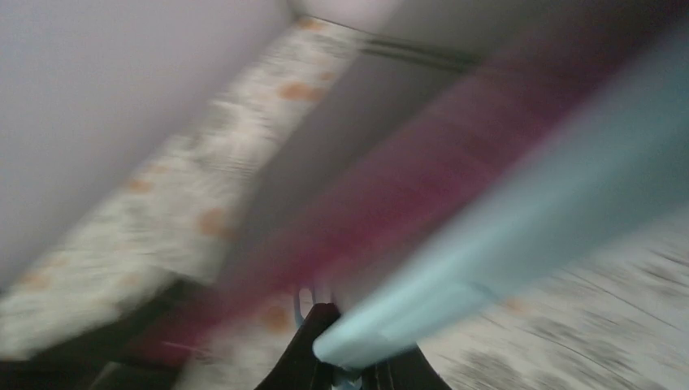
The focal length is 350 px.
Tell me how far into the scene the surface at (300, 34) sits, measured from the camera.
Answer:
62.3 cm
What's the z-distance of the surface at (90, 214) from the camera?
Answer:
60.5 cm
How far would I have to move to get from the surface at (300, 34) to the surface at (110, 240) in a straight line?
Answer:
45.9 cm
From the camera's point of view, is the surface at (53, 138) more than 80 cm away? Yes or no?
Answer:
No
